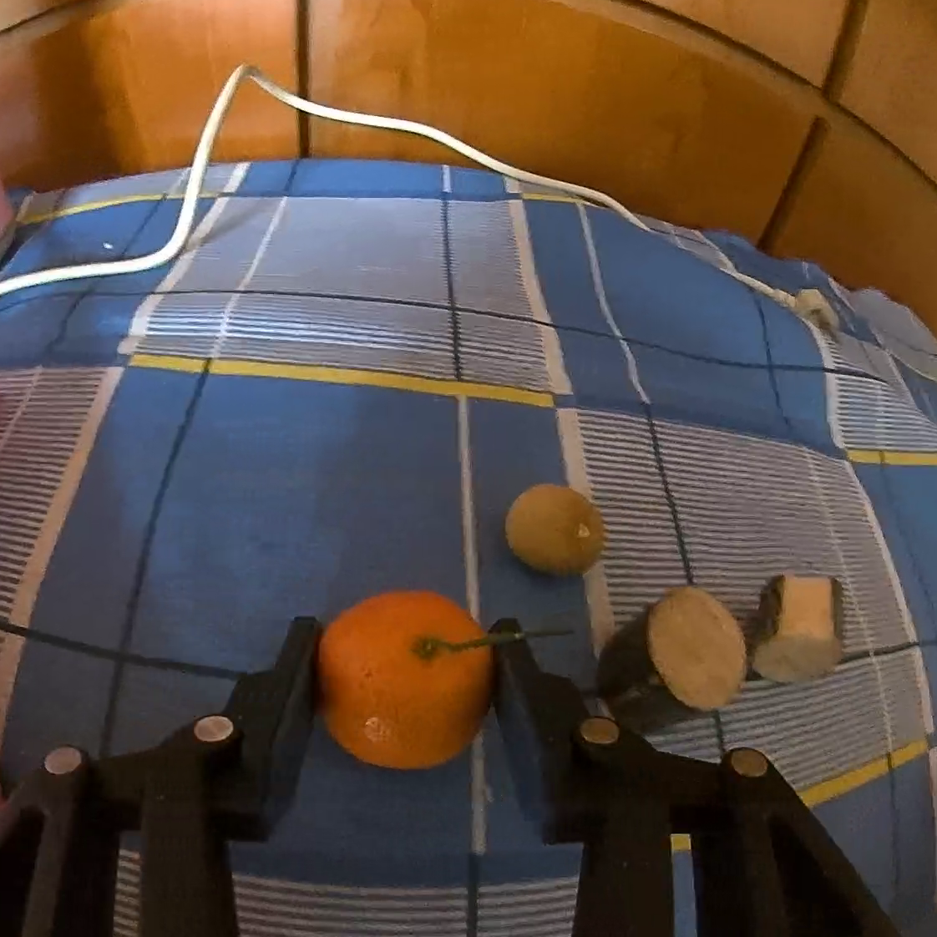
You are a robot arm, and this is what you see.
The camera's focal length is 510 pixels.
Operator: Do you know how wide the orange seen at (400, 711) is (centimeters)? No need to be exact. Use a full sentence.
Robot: A gripper closing on the orange seen at (400, 711) needs an opening of about 4 centimeters.
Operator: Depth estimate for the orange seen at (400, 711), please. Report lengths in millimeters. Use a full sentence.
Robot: The orange seen at (400, 711) lies at roughly 93 millimeters from the camera.
